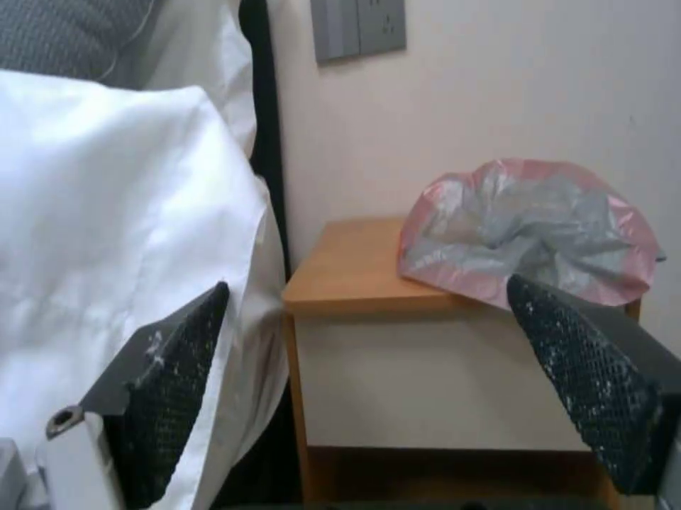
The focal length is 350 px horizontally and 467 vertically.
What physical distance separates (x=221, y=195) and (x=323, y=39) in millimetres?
598

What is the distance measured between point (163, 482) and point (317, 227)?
2.171ft

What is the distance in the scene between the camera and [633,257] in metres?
0.317

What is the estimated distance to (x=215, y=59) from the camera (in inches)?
21.88

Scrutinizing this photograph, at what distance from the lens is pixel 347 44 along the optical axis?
25.61 inches

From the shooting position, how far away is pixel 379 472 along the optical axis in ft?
2.302

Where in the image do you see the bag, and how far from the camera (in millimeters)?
(524,228), 391 millimeters

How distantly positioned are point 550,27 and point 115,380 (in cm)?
76.2

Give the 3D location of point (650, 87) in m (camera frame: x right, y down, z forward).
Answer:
(0.560, -0.231, 0.617)

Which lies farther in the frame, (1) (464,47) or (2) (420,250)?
(1) (464,47)

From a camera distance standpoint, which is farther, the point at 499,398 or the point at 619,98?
the point at 619,98

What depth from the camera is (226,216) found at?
133 millimetres

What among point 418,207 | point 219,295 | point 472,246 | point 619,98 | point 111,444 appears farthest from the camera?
point 619,98

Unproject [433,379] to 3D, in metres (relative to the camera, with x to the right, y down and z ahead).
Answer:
(0.115, 0.113, 0.428)

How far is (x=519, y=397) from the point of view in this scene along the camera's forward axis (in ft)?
1.359

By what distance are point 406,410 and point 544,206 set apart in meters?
0.252

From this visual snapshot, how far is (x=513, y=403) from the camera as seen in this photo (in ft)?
1.367

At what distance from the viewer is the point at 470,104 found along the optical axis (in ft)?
2.152
